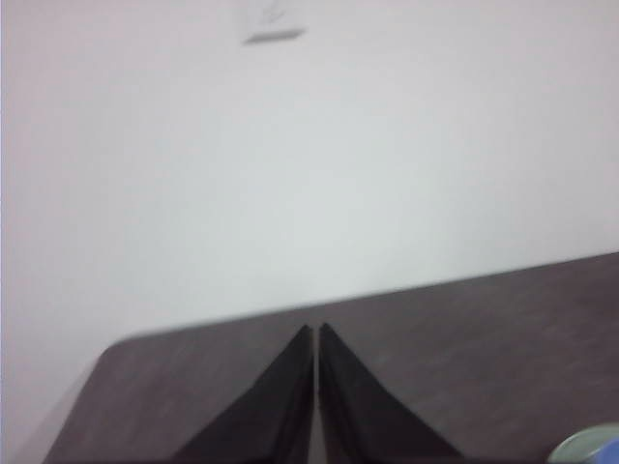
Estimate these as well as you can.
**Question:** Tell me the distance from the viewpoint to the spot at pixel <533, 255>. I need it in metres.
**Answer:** Around 0.844 metres.

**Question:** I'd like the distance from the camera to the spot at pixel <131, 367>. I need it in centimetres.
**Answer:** Maybe 68.3 centimetres.

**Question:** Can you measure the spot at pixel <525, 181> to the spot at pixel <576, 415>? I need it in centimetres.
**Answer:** Straight line: 42.8 centimetres.

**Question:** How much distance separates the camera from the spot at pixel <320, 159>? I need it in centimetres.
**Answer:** 72.4 centimetres or so.

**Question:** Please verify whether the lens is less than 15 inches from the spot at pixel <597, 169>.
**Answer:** no

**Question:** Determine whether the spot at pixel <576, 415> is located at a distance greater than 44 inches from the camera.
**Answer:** no

